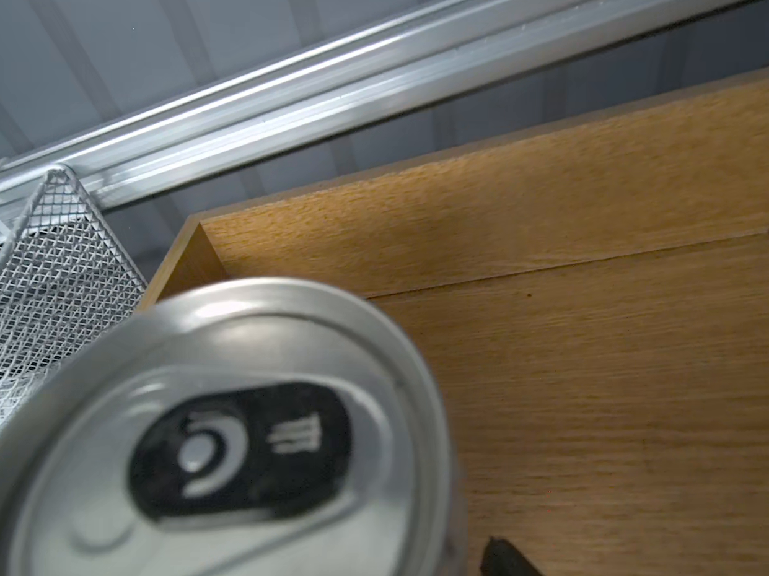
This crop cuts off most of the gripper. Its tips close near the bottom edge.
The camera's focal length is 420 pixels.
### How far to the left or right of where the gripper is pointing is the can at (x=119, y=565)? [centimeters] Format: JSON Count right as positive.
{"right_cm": -4.0}

